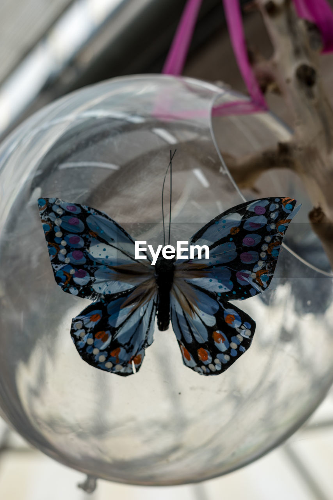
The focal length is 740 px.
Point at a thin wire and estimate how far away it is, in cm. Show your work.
Position in the image: (163, 208)
Opposite edges: (163, 245), (170, 149)
Size in pixels = sqrt((170 - 163)^2 + (245 - 149)^2) = 96 px
True size ≈ 3.1 cm
Distance = focal length * true size / size in pixels = 740 * 3.1 / 96 = 23.9 cm
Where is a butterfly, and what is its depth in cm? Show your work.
Position in the image: (164, 283)
Opposite edges: (62, 287), (272, 275)
Size in pixels = sqrt((272 - 62)^2 + (287 - 275)^2) = 210 px
True size ≈ 6.7 cm
Distance = focal length * true size / size in pixels = 740 * 6.7 / 210 = 23.6 cm
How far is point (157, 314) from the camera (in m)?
0.237
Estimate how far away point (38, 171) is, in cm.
26.8
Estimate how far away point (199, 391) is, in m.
0.252
